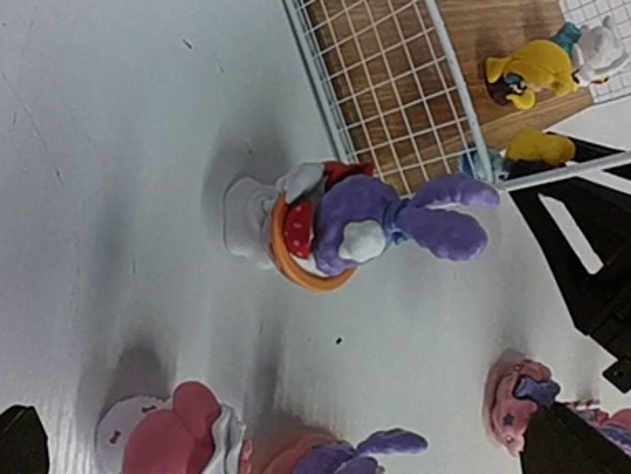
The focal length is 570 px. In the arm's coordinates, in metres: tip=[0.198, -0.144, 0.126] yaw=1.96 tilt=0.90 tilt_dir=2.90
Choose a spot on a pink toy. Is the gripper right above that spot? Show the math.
Pink toy: pixel (187, 451)
Spot straight below the gripper: (85, 363)
Gap right in the picture ≈ 0.018 m
Gap up in the picture ≈ -0.022 m
Picture right, in the arm's axes = (cos(yaw), sin(yaw)) = (cos(1.96), sin(1.96)) = (-0.379, 0.925)
Picture up, in the arm's axes = (-sin(yaw), cos(yaw)) = (-0.925, -0.379)
Move = gap right × picture right + gap up × picture up = 0.018 × (-0.379, 0.925) + (-0.022) × (-0.925, -0.379) = (0.014, 0.025) m
Goal = tip + move = (0.198, -0.144) + (0.014, 0.025) = (0.212, -0.119) m
Distance to move = √(0.014² + 0.025²) = 0.029 m
Lined up (within 0.02 m)? 0.029 ≥ 0.02, so no
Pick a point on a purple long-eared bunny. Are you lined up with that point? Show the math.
Purple long-eared bunny: pixel (363, 216)
Spot straight below the gripper: (85, 363)
Gap right in the picture ≈ 0.071 m
Gap up in the picture ≈ 0.054 m
Picture right, in the arm's axes = (cos(yaw), sin(yaw)) = (cos(1.96), sin(1.96)) = (-0.379, 0.925)
Picture up, in the arm's axes = (-sin(yaw), cos(yaw)) = (-0.925, -0.379)
Move = gap right × picture right + gap up × picture up = 0.071 × (-0.379, 0.925) + 0.054 × (-0.925, -0.379) = (-0.077, 0.045) m
Goal = tip + move = (0.198, -0.144) + (-0.077, 0.045) = (0.121, -0.099) m
Distance to move = √((-0.077)² + 0.045²) = 0.089 m
Lined up (within 0.02 m)? 0.089 ≥ 0.02, so no
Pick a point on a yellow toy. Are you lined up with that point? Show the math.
Yellow toy: pixel (540, 67)
Spot straight below the gripper: (85, 363)
Gap right in the picture ≈ 0.233 m
Gap up in the picture ≈ 0.155 m
Picture right, in the arm's axes = (cos(yaw), sin(yaw)) = (cos(1.96), sin(1.96)) = (-0.379, 0.925)
Picture up, in the arm's axes = (-sin(yaw), cos(yaw)) = (-0.925, -0.379)
Move = gap right × picture right + gap up × picture up = 0.233 × (-0.379, 0.925) + 0.155 × (-0.925, -0.379) = (-0.232, 0.157) m
Goal = tip + move = (0.198, -0.144) + (-0.232, 0.157) = (-0.034, 0.013) m
Distance to move = √((-0.232)² + 0.157²) = 0.280 m
Lined up (within 0.02 m)? 0.280 ≥ 0.02, so no
